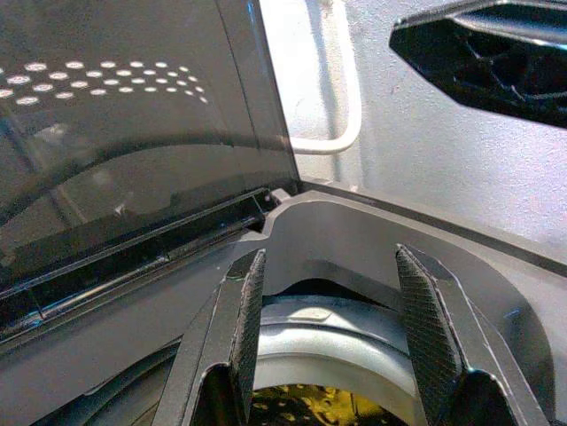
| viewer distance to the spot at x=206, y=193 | 342 millimeters |
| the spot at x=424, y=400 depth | 83 millimeters |
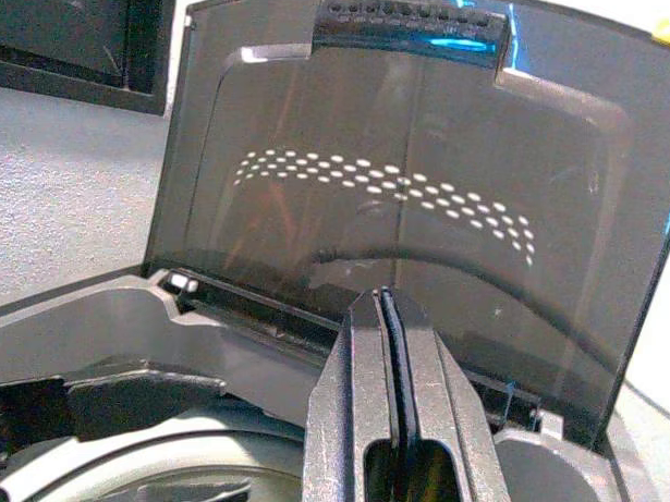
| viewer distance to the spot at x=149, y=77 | 573 millimeters |
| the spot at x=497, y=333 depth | 340 millimeters |
